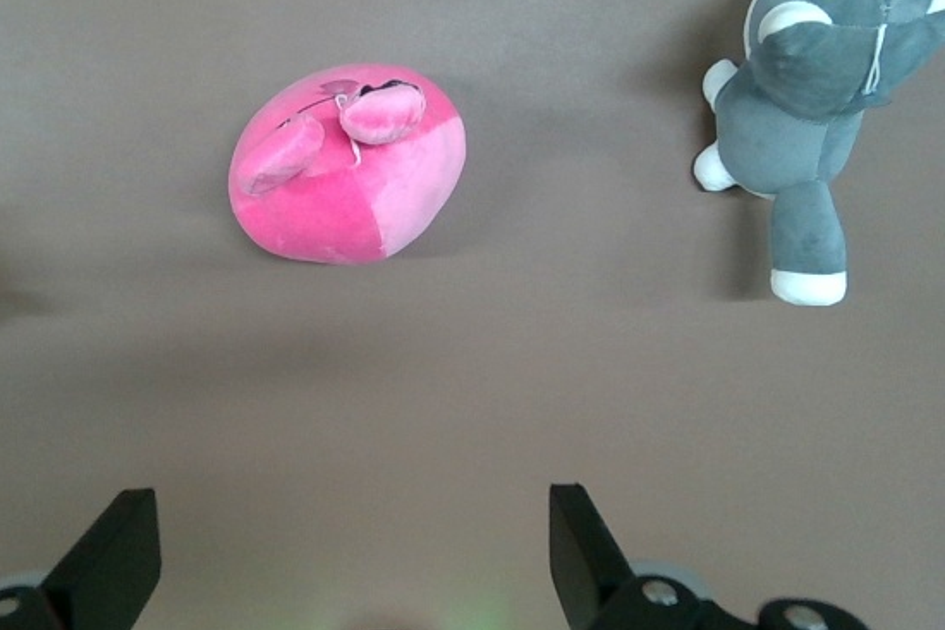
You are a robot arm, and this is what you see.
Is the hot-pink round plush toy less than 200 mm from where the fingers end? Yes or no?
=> no
